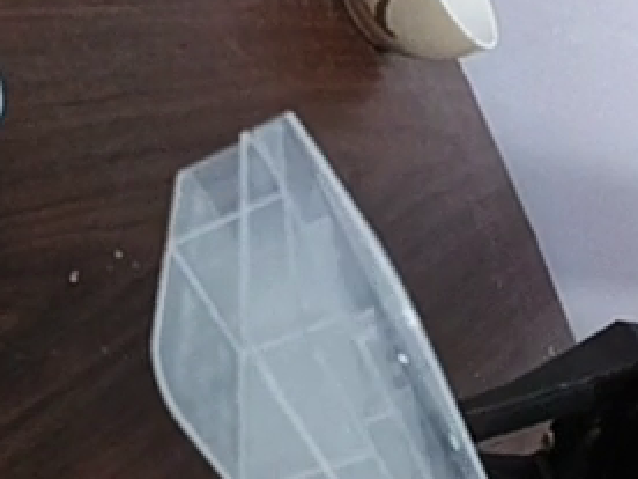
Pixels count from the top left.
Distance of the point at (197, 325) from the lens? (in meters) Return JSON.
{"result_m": 0.105}
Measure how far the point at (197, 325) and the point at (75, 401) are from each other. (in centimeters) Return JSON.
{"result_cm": 13.0}
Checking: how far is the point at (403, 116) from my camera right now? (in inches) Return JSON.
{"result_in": 19.0}
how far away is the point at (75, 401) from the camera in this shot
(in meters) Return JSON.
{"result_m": 0.217}
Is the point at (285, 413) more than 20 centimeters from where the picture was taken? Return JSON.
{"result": false}
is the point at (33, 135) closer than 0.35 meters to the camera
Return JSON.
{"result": true}
